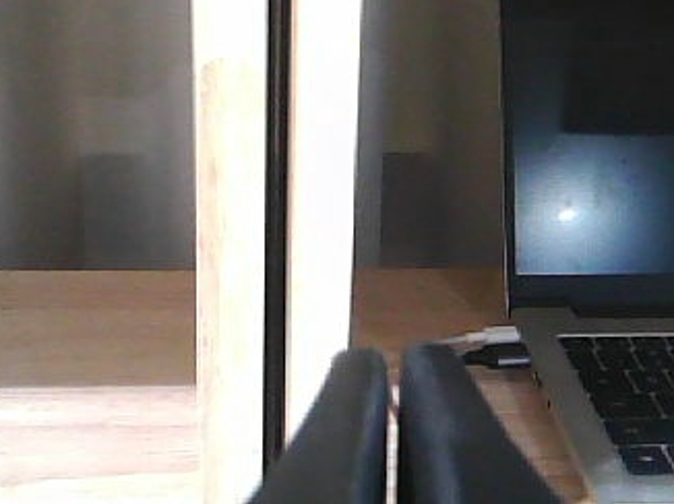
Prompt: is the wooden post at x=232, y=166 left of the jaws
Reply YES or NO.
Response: YES

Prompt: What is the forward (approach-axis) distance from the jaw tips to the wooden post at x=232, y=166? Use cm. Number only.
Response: 14.0

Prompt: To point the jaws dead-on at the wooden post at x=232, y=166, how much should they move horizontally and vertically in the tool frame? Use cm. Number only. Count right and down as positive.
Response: -3.8, 2.5

